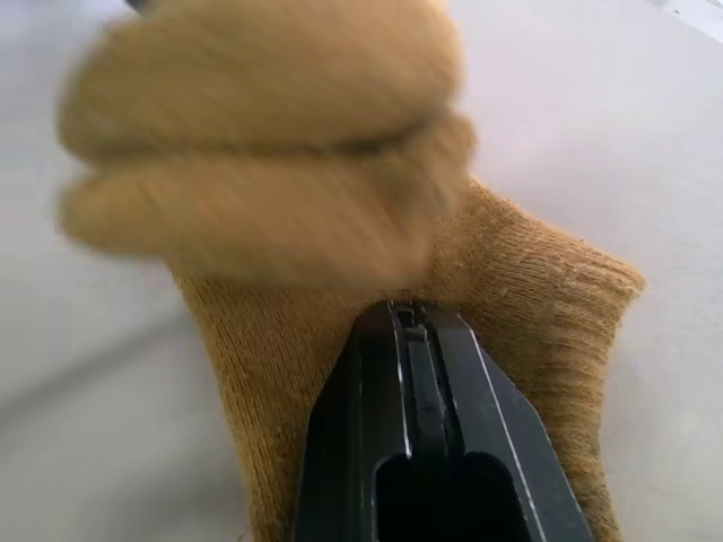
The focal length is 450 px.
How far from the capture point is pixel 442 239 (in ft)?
0.304

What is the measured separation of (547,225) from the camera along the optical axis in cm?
9.3

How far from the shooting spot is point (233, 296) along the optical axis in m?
0.083

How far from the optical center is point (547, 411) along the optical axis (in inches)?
3.09

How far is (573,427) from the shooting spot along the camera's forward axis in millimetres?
76

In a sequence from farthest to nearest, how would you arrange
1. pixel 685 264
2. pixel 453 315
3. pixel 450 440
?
pixel 685 264 > pixel 453 315 > pixel 450 440

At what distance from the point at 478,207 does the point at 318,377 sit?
48 mm

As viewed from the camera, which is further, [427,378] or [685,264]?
[685,264]

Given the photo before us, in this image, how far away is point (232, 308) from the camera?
0.271 feet

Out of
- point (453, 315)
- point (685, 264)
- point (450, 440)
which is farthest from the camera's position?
point (685, 264)

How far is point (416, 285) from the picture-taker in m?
0.091

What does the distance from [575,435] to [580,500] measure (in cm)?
1.1

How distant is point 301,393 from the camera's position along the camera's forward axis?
0.081 metres

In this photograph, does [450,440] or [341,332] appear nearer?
[450,440]

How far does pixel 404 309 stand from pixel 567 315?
0.099ft

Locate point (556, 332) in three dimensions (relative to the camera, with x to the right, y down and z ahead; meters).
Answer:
(0.037, 0.011, 0.082)

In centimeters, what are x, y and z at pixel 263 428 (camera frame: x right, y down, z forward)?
(-1.6, 2.7, 7.6)

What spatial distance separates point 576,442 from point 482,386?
0.025 meters

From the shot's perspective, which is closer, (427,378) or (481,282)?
(427,378)

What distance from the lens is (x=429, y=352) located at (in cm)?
6.9

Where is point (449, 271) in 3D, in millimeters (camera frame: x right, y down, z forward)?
(19, 0, 92)

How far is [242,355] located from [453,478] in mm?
43
